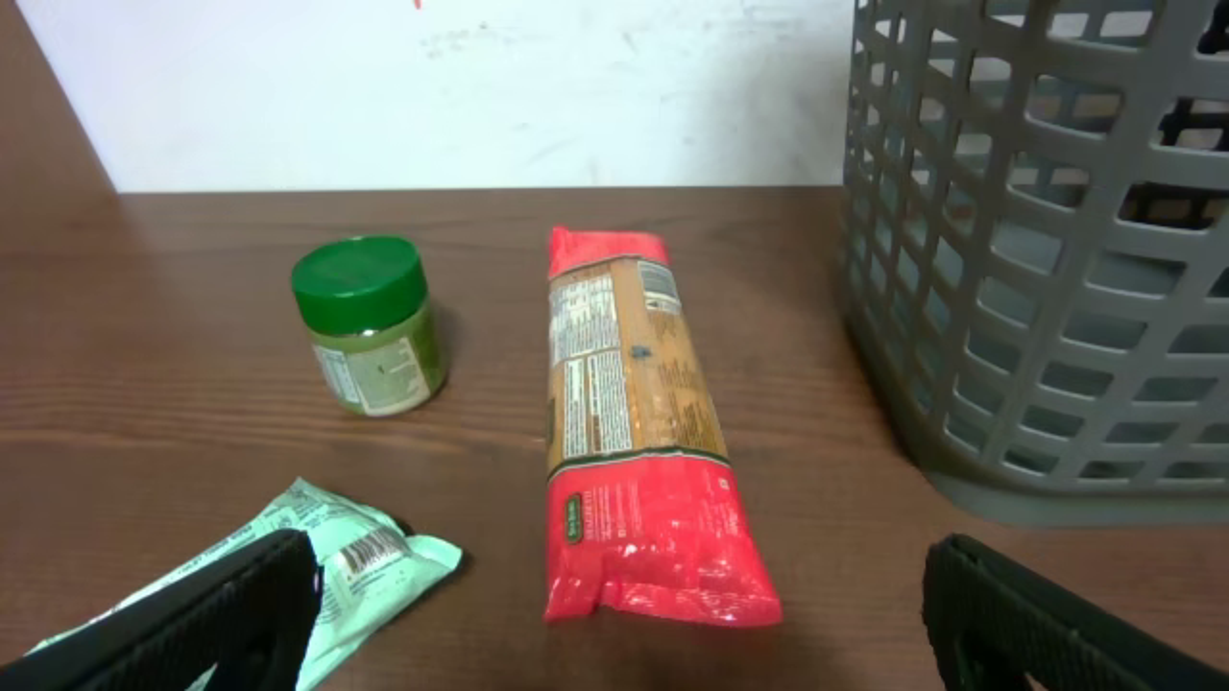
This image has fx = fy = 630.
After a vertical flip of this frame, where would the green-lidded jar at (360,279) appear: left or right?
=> left
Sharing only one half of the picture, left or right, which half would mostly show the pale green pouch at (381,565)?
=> left
